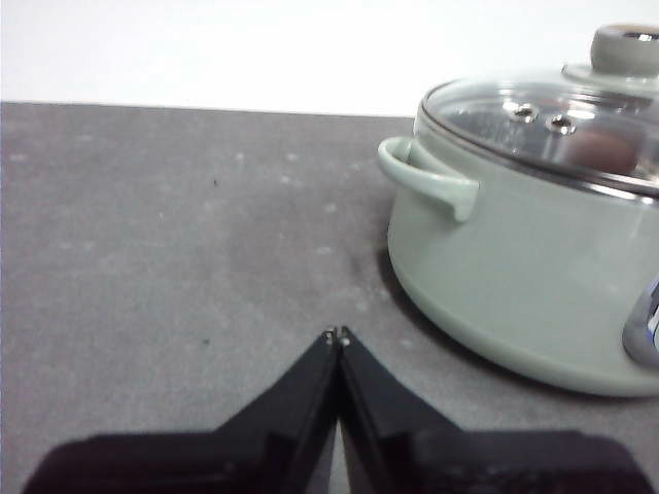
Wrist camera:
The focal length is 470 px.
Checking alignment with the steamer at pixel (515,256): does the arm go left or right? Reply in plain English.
In the photo, the steamer at pixel (515,256) is found to the right of the gripper.
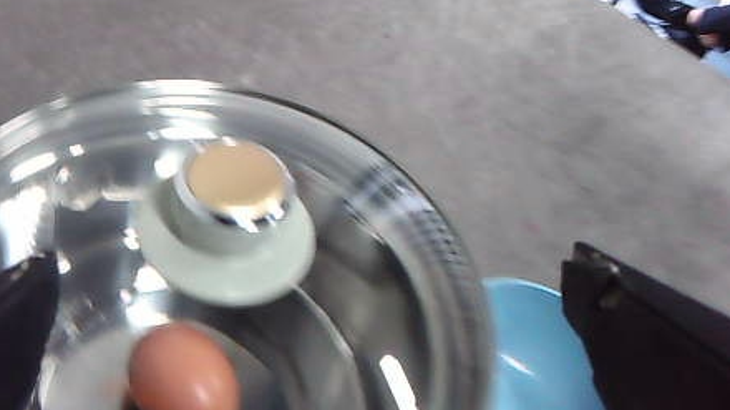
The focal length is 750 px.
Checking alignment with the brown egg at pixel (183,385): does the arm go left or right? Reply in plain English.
In the photo, the brown egg at pixel (183,385) is found to the left of the gripper.
